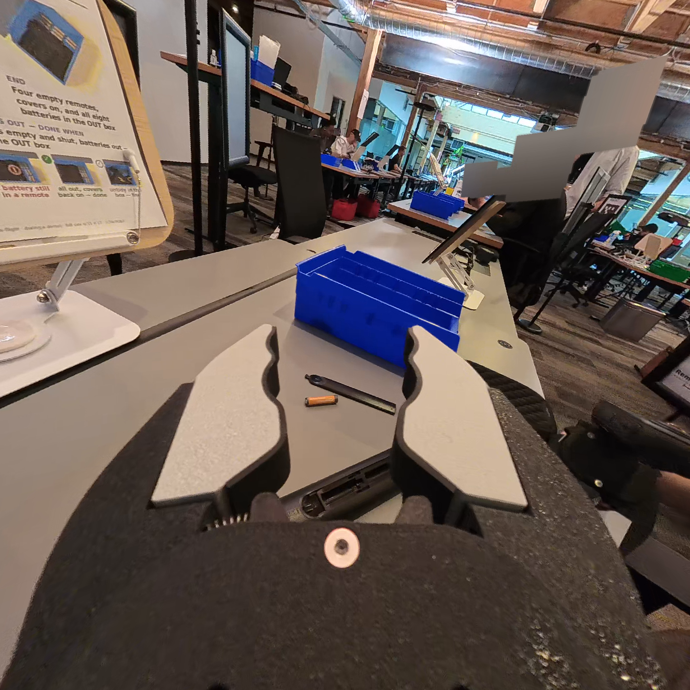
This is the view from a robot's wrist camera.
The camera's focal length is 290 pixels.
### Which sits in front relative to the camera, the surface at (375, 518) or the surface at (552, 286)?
surface at (375, 518)

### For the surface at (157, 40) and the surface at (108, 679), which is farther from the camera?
surface at (157, 40)

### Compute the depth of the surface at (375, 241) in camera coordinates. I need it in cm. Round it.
129

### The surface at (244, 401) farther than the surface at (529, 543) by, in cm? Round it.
3

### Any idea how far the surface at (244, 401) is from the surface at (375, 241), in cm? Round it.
131

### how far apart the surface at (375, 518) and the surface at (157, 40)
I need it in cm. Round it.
595

